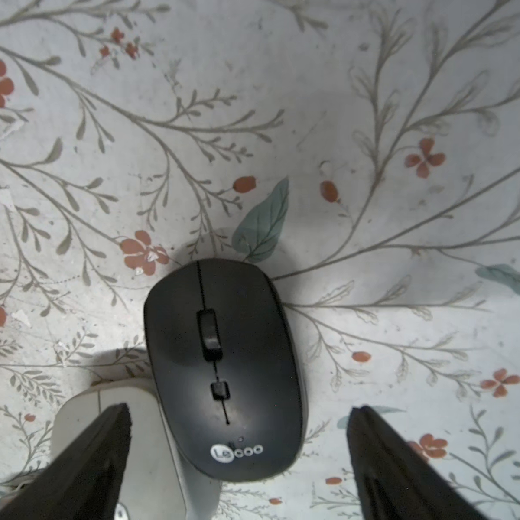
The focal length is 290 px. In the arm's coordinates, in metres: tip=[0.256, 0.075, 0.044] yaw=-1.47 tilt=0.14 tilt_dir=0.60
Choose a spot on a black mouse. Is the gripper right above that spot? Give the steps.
Black mouse: at (226, 368)
Spot straight below the gripper: (246, 381)
Offset right in the image ≈ -0.009 m
Offset up in the image ≈ 0.004 m
Image right, in the arm's axes = (cos(yaw), sin(yaw)) = (cos(-1.47), sin(-1.47)) = (0.101, -0.995)
Image up, in the arm's axes = (-sin(yaw), cos(yaw)) = (0.995, 0.101)
Move = offset right × image right + offset up × image up = -0.009 × (0.101, -0.995) + 0.004 × (0.995, 0.101) = (0.003, 0.009) m
Goal = tip + move = (0.256, 0.075) + (0.003, 0.009) = (0.259, 0.084) m
Distance to move = √(0.003² + 0.009²) = 0.009 m
Lined up (within 0.02 m)? 0.009 < 0.02, so yes
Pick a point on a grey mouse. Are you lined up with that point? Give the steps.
Grey mouse: at (149, 432)
Spot straight below the gripper: (246, 381)
Offset right in the image ≈ -0.045 m
Offset up in the image ≈ -0.039 m
Image right, in the arm's axes = (cos(yaw), sin(yaw)) = (cos(-1.47), sin(-1.47)) = (0.101, -0.995)
Image up, in the arm's axes = (-sin(yaw), cos(yaw)) = (0.995, 0.101)
Move = offset right × image right + offset up × image up = -0.045 × (0.101, -0.995) + (-0.039) × (0.995, 0.101) = (-0.043, 0.041) m
Goal = tip + move = (0.256, 0.075) + (-0.043, 0.041) = (0.213, 0.116) m
Distance to move = √((-0.043)² + 0.041²) = 0.059 m
Lined up (within 0.02 m)? 0.059 ≥ 0.02, so no
